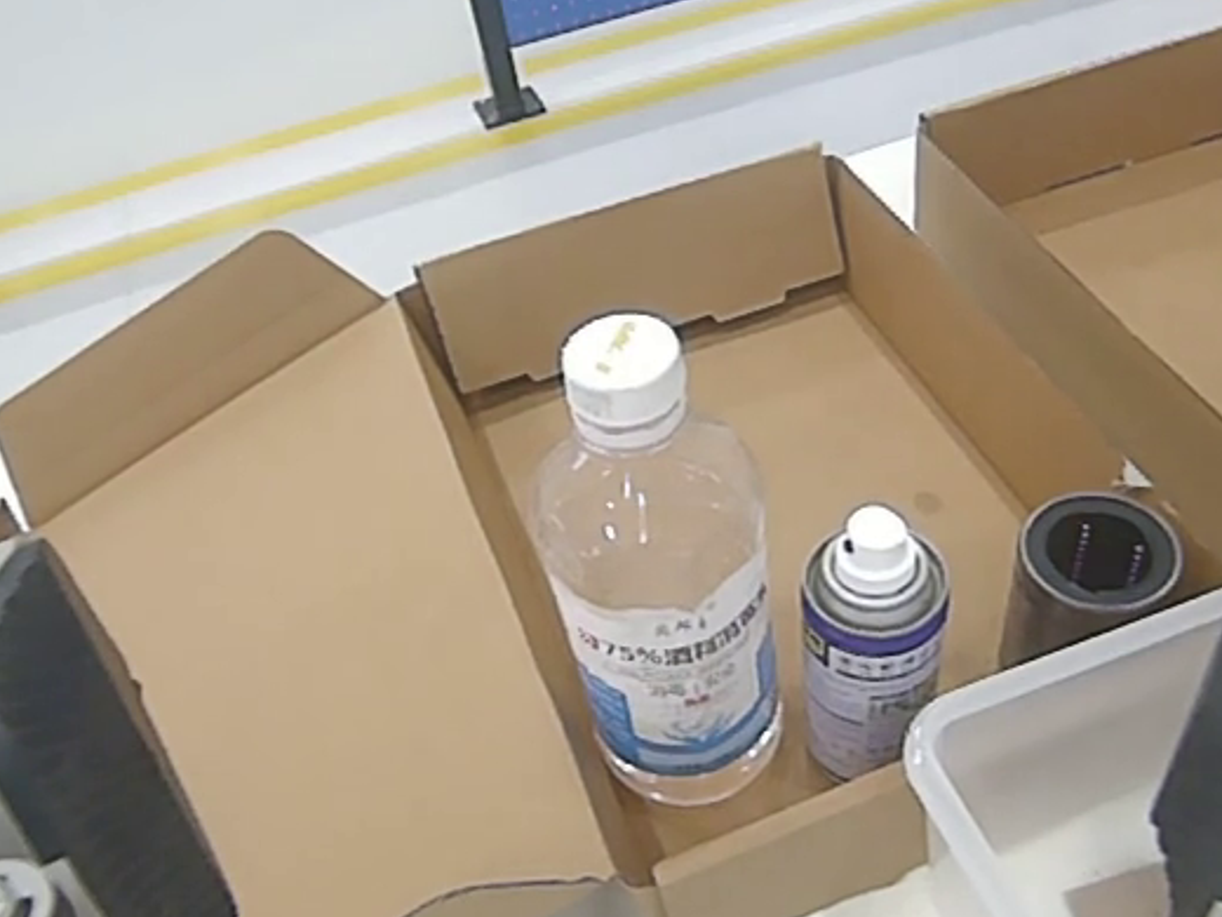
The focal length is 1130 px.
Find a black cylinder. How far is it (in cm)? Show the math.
Pixel: (1084, 572)
Edge pixels: (1009, 593), (1173, 529)
Apparent span = √((1173 − 1009)² + (593 − 529)²) = 176 px
Physical span ≈ 5.7 cm
Depth = focal length × physical span ÷ apparent span = 1130 × 5.7 ÷ 176 = 36.6 cm
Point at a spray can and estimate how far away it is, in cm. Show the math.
Pixel: (875, 643)
Edge pixels: (802, 640), (943, 640)
Apparent span = 943 − 802 = 141 px
Physical span ≈ 4.2 cm
Depth = focal length × physical span ÷ apparent span = 1130 × 4.2 ÷ 141 = 33.7 cm
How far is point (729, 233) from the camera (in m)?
0.539
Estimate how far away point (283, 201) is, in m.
2.243
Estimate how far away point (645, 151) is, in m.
2.185
